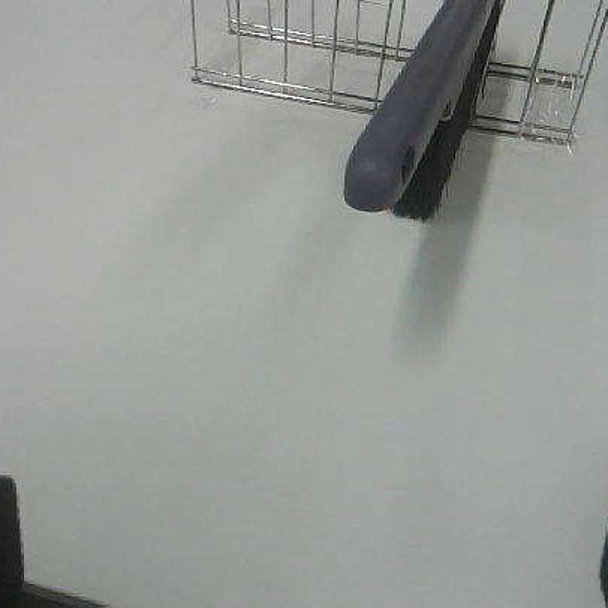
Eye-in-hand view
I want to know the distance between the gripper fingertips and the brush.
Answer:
Approximately 11.9 inches.
